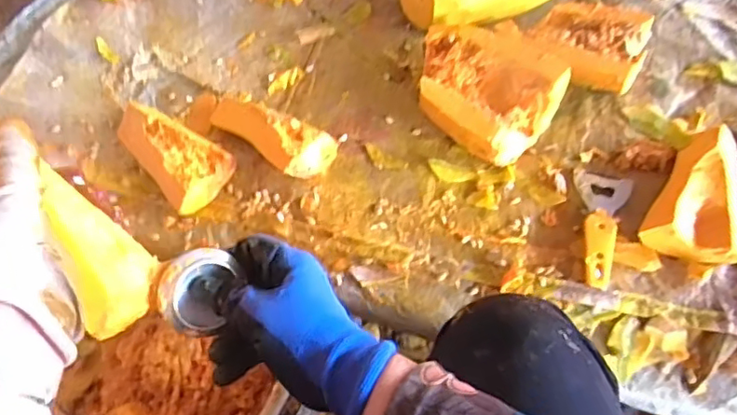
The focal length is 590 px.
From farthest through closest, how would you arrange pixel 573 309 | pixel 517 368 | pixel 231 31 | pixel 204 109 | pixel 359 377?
pixel 231 31, pixel 204 109, pixel 573 309, pixel 517 368, pixel 359 377

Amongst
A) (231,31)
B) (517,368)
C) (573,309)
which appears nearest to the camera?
(517,368)

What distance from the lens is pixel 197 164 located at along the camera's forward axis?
24.30 inches

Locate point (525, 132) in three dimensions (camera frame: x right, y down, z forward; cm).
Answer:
(17.1, -8.2, 65.7)

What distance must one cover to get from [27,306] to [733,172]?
0.647m

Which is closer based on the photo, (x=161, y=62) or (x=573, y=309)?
(x=573, y=309)

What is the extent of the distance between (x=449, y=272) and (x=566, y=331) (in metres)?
0.184

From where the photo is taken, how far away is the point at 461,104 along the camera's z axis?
621mm

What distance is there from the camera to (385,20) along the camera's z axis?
2.498 ft

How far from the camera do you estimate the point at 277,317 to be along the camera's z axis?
37.6cm

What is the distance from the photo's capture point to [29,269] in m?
0.311

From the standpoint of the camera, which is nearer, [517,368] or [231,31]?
[517,368]

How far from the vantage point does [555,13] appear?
2.373 feet

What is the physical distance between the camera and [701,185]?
609 millimetres

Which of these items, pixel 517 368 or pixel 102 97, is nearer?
pixel 517 368

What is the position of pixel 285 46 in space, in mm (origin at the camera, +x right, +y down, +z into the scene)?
(-107, -205, 743)

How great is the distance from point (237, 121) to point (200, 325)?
298mm

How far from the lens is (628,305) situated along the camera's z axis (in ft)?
1.869

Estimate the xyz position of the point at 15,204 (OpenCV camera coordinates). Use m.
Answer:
(-0.201, -0.002, 0.325)

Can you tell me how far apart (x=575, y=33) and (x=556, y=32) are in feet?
0.076

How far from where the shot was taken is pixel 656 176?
64.8 centimetres

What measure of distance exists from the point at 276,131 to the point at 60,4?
1.343 feet

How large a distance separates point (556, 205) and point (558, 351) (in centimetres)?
25.4
